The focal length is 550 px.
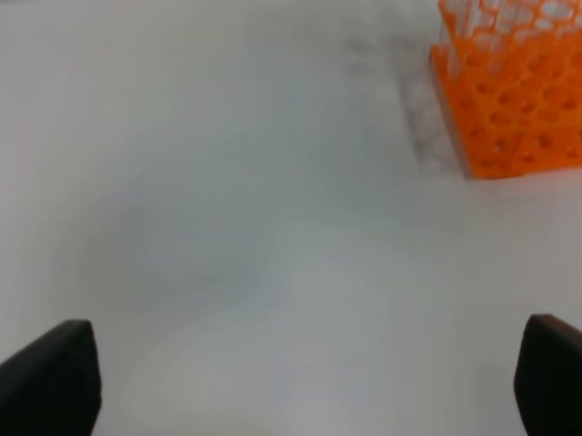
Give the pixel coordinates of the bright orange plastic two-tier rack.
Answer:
(514, 109)

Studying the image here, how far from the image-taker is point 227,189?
32.8 centimetres

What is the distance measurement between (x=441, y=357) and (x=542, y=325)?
159mm

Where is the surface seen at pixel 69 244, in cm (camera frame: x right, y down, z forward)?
(-12.7, 1.3, 31.2)

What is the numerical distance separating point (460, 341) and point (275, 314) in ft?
0.30

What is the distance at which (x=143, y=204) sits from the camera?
0.33 m

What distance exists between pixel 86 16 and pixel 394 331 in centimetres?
34.3

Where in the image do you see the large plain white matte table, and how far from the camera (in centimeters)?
(226, 228), 31.2 centimeters

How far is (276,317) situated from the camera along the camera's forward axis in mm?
279

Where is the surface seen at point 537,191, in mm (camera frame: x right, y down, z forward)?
(135, -17, 311)

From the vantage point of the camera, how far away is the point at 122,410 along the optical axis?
256 millimetres

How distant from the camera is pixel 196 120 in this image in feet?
1.19

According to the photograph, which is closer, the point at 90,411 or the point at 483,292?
the point at 90,411

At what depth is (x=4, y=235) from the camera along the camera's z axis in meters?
0.32

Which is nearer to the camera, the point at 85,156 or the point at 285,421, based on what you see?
the point at 285,421

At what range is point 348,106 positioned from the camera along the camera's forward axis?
360 mm

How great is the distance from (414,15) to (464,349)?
257 millimetres

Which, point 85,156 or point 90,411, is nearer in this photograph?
point 90,411

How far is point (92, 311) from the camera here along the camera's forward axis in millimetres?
287
